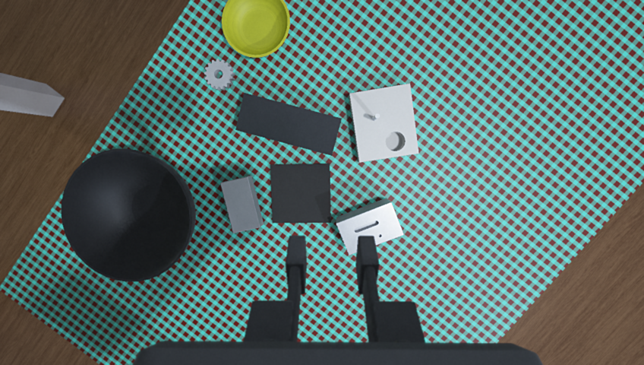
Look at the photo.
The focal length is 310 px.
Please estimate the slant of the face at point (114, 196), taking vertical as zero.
About 50°.
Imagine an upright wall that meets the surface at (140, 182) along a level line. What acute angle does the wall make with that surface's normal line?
About 14°.
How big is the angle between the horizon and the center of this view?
About 84°.
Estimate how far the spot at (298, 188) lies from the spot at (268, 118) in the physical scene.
About 99 millimeters.
